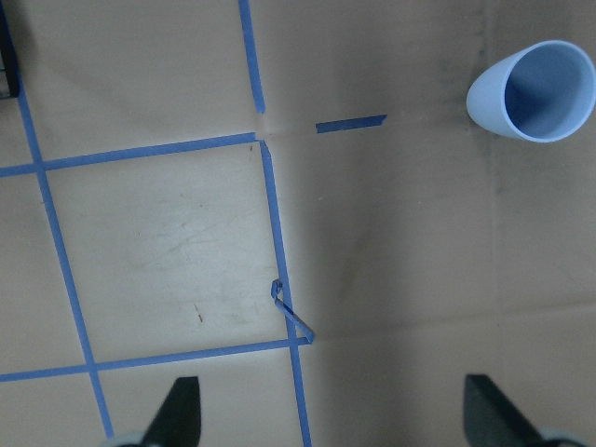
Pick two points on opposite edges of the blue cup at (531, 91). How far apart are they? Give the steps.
Real span ≈ 7.8 cm
Edge pixels: (513, 54), (556, 140)
Span in pixels = √((556 - 513)² + (140 - 54)²) = 96 px
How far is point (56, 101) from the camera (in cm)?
44.0
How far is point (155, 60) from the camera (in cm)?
43.2
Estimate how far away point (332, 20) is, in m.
0.426
